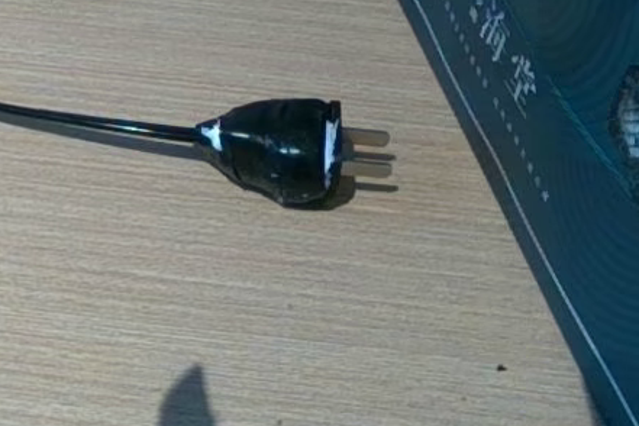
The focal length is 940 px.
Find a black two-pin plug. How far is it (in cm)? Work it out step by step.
Position in the image: (277, 144)
Edges: (291, 99), (291, 206)
Apparent size = 206 - 99 = 107 px
True size ≈ 3.4 cm
Depth = focal length · true size / apparent size = 940 · 3.4 / 107 = 29.9 cm
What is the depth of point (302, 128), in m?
0.29
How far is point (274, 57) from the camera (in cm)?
34.6
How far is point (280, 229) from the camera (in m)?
0.29
